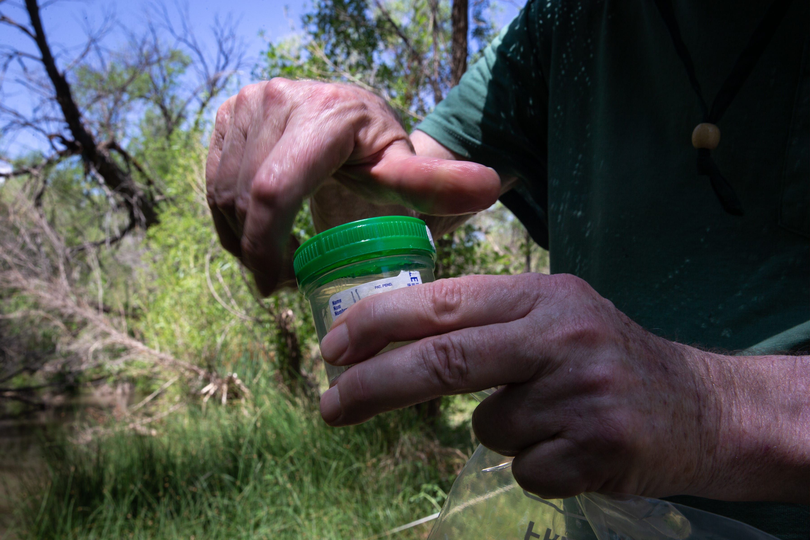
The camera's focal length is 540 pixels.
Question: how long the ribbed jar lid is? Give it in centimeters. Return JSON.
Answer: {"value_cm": 6.6}

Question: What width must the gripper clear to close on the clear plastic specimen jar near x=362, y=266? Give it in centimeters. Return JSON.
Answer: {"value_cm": 6.3}

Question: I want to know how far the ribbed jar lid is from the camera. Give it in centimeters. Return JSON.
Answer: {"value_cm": 25.0}

